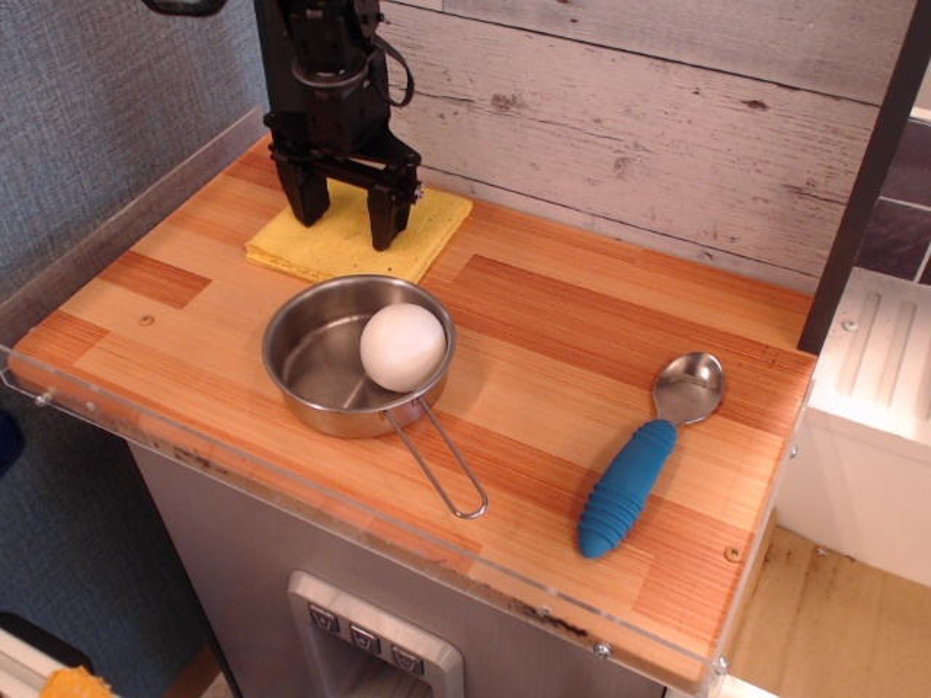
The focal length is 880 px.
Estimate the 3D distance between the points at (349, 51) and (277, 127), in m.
0.082
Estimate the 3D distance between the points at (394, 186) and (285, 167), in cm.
7.3
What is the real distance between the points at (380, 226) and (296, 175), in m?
0.061
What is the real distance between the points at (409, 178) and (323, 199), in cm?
8.8
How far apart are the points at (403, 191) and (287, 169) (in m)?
0.077
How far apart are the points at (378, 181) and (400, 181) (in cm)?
1.3
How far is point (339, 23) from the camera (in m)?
0.452
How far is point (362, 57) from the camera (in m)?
0.487
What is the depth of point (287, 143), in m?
0.531
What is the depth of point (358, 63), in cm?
48.2
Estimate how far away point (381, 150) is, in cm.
50.4
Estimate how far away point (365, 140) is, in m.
0.511
